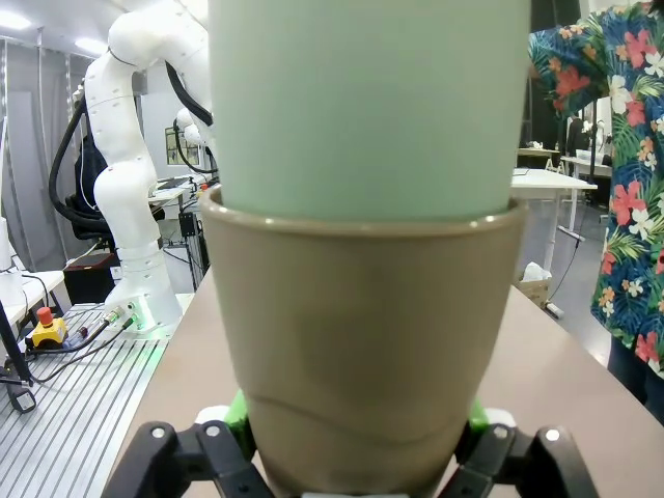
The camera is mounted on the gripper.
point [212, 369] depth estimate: 457 mm.
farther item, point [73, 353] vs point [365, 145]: Point [73, 353].
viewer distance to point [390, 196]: 60 mm.
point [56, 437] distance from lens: 468 mm.
